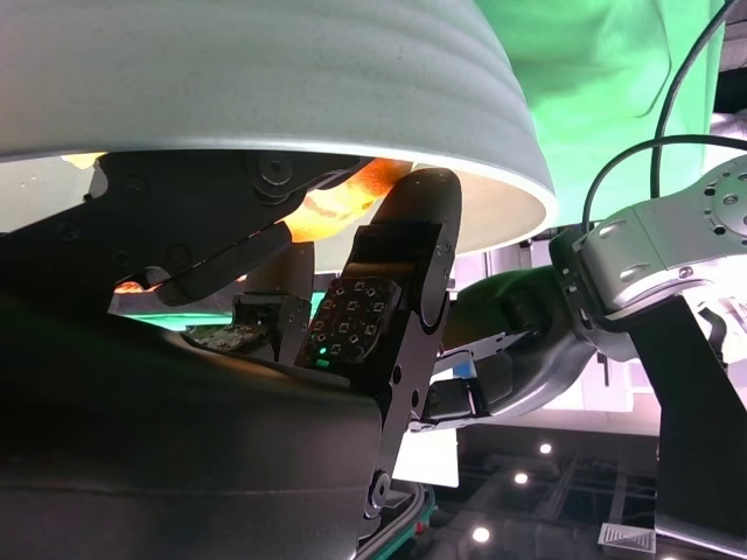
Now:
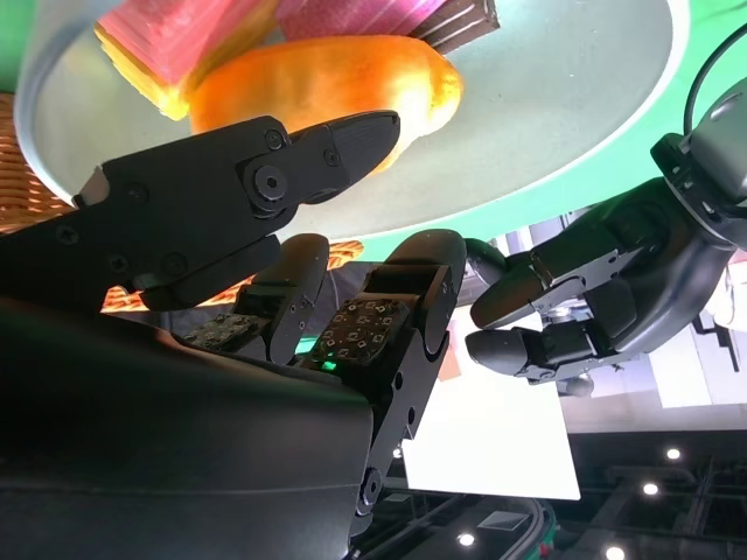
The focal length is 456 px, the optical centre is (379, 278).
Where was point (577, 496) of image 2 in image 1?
[454, 482]
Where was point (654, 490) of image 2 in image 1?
[524, 479]
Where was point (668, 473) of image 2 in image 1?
[538, 464]
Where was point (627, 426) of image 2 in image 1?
[511, 420]
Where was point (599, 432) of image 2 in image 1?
[486, 423]
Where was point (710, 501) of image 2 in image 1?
[567, 491]
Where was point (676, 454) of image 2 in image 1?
[547, 449]
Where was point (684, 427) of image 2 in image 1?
[559, 426]
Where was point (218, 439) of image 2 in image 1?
on the gripper
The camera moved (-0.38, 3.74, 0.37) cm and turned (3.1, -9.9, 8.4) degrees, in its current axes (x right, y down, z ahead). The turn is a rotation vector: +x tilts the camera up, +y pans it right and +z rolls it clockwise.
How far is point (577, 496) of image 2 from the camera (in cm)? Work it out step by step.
Match in image 1: (454, 482)
Lens distortion: small
Corrected for the turn = (454, 482) rotated by (-3.1, 9.9, -8.4) degrees = (575, 504)
Parallax in y = 504 - 496 = 8 px, too small to triangulate
Depth by eye ≈ 224.5 cm
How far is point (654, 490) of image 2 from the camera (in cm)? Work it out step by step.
Match in image 1: (524, 479)
Lens distortion: small
Corrected for the turn = (524, 479) rotated by (-3.1, 9.9, -8.4) degrees = (656, 495)
Parallax in y = 495 - 490 = 5 px, too small to triangulate
Depth by eye ≈ 470.0 cm
